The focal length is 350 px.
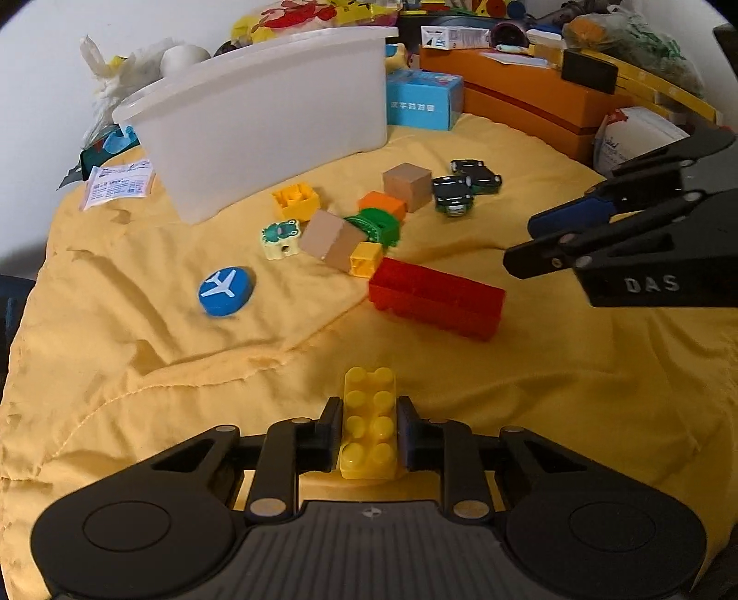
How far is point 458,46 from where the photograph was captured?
366 millimetres

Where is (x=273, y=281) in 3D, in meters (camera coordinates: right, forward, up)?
(-0.066, 0.232, 0.033)

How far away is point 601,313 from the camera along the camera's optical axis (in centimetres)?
18.3

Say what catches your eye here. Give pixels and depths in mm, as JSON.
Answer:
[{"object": "white bin", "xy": [258, 120], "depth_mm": 255}, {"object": "long yellow brick", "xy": [369, 423], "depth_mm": 138}, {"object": "blue airplane disc", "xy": [226, 292], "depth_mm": 220}, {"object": "red brick", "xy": [436, 298], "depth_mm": 179}, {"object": "yellow cloth", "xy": [139, 360], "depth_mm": 186}]

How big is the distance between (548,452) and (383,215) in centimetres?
20.0

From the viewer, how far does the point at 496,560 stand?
4.5 cm

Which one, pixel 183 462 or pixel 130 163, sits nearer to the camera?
pixel 183 462

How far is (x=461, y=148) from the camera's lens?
324mm

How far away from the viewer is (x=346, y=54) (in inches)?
9.54

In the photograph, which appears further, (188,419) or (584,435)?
(188,419)

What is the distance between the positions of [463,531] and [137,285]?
0.960 feet

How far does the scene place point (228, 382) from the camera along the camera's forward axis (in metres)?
0.18

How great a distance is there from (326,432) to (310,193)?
0.21 metres

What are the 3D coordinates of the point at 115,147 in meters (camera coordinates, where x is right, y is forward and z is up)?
(-0.237, 0.223, 0.170)

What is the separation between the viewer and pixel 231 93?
22.0cm

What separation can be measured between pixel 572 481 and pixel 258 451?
83 mm

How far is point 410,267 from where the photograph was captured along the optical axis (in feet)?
0.64

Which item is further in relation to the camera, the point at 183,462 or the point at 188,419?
the point at 188,419
